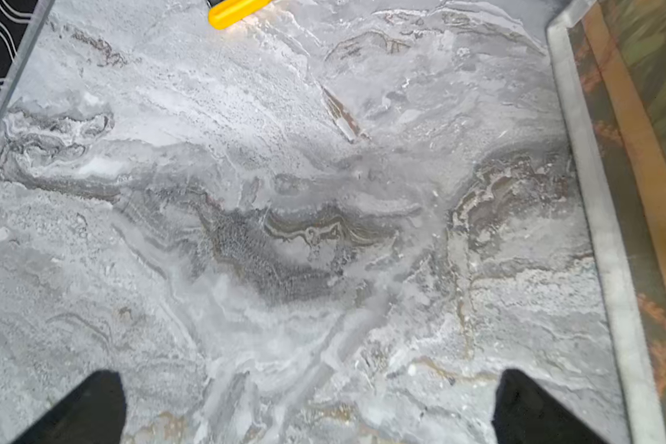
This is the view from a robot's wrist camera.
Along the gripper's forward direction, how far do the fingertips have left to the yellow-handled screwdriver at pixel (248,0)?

The gripper's remaining advance to be level with the yellow-handled screwdriver at pixel (248,0) is 29.7 cm.

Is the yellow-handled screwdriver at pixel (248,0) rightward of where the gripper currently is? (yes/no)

no

